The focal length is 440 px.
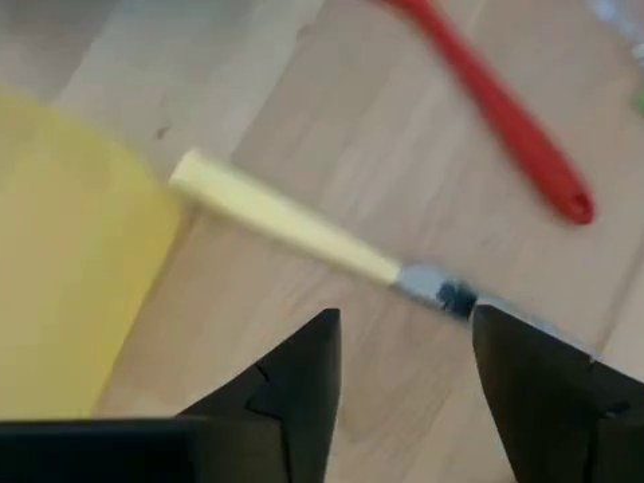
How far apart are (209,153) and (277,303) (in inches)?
3.03

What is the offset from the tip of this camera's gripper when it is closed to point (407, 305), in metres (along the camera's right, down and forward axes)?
(0.018, 0.008, 0.082)

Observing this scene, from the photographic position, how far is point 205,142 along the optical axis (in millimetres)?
210

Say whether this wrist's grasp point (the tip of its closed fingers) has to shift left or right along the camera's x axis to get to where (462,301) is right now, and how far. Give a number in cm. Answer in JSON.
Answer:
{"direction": "right", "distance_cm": 4.1}

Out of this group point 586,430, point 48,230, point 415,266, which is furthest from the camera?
point 48,230

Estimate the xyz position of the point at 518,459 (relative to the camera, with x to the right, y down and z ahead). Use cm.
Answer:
(3.8, 4.2, 7.9)

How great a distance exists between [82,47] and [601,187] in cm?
25.6

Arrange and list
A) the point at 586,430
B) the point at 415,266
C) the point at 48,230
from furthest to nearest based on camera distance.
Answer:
the point at 48,230
the point at 415,266
the point at 586,430

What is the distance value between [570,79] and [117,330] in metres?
0.234

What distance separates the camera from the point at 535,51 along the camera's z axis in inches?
7.74

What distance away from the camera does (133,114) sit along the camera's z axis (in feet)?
0.709

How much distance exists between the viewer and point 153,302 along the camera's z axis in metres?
0.205

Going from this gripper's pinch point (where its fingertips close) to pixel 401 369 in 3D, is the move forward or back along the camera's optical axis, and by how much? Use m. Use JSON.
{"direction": "forward", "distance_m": 0.079}

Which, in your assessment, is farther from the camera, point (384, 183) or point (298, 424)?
point (384, 183)

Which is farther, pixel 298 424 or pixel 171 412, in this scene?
pixel 171 412

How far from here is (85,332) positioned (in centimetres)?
17.2

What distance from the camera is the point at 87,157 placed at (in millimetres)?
215

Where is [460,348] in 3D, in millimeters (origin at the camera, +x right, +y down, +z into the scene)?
(61, 47, 185)

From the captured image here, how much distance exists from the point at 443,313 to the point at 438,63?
11.6 centimetres

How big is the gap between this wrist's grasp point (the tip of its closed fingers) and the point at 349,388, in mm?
92

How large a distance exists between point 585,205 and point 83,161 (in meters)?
0.231

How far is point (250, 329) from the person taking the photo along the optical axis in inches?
7.76

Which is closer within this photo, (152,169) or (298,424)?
(298,424)

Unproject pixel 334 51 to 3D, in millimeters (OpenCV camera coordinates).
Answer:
(6, -90, 208)

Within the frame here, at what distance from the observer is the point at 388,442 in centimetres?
18.4

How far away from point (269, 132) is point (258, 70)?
3.1 cm

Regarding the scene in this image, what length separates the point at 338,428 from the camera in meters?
0.187
